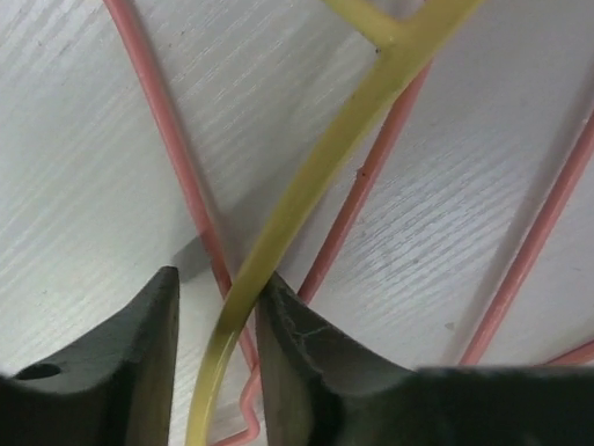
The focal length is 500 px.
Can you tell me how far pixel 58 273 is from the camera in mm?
151

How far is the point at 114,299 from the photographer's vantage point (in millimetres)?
157

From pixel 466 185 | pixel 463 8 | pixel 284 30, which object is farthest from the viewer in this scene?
pixel 466 185

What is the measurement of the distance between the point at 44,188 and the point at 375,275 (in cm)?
10.0

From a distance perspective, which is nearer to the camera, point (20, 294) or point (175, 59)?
point (175, 59)

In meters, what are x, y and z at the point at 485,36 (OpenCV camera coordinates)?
(0.042, -0.042, 0.120)

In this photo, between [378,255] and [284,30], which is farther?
[378,255]

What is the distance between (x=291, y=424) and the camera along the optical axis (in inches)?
2.89

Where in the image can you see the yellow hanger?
(336, 136)

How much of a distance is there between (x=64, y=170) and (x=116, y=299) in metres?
0.047

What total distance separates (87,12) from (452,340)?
141mm

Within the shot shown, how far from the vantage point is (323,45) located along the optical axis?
11.9 cm

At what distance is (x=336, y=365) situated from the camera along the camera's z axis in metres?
0.078

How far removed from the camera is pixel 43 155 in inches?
5.15

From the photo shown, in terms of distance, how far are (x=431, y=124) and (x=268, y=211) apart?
0.048 metres

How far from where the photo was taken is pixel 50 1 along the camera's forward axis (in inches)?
4.38

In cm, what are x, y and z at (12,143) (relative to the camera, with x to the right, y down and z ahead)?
(-7.9, -2.2, 12.9)

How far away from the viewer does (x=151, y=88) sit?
12.1cm
